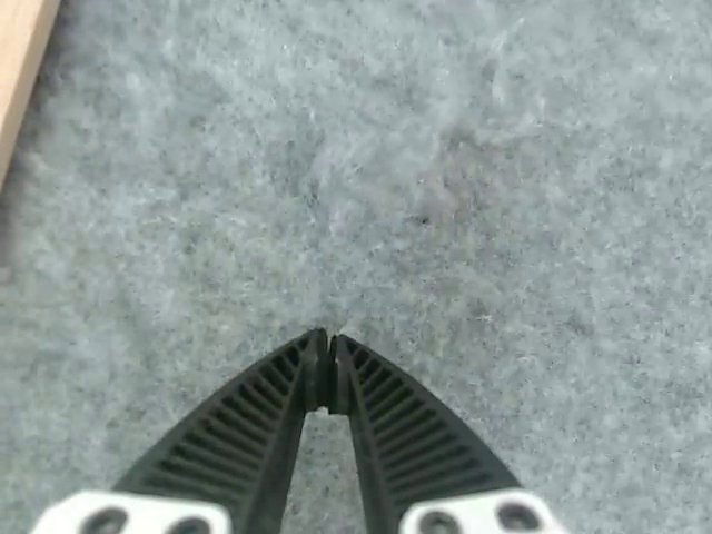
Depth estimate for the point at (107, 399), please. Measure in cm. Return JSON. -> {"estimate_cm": 12.6}
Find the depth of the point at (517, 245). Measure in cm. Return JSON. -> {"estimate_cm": 16.2}
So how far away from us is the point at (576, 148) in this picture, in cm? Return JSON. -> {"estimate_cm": 17.2}
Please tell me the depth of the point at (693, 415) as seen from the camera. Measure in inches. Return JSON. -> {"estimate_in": 6.8}
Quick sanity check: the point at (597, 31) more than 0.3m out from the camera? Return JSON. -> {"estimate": false}
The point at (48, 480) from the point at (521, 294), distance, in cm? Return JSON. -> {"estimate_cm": 13.9}
